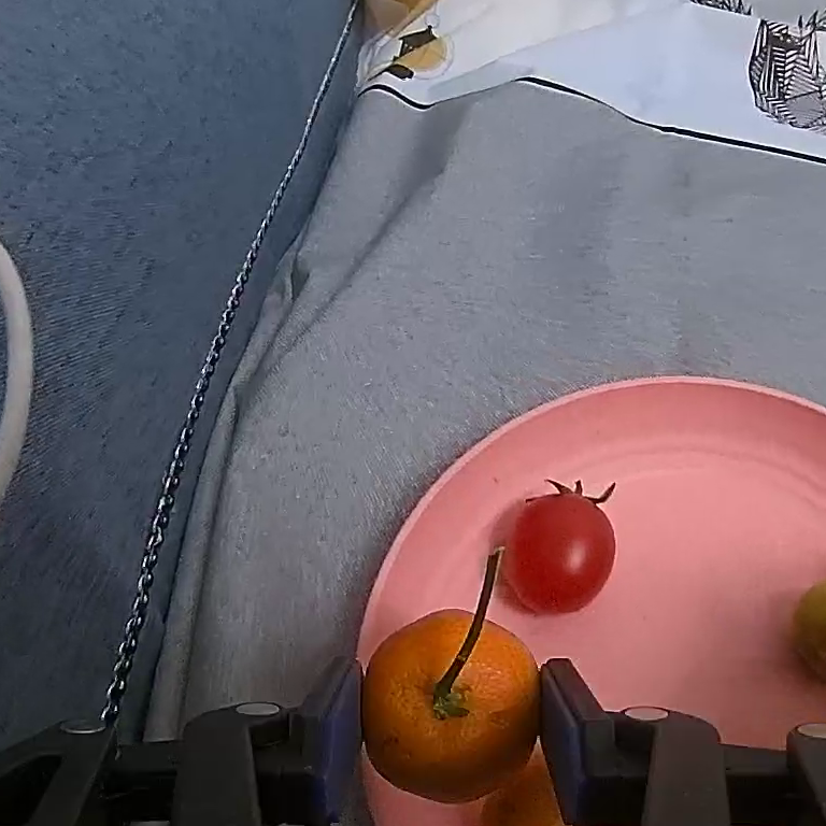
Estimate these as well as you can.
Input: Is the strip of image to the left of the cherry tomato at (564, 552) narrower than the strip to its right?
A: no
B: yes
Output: A: no
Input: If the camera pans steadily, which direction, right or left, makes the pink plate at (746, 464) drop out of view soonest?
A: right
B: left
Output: B: left
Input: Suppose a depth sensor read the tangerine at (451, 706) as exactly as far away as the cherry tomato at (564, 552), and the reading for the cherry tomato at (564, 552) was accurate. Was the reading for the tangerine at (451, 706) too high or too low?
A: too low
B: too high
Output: B: too high
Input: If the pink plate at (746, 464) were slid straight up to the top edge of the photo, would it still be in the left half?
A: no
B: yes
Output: A: no
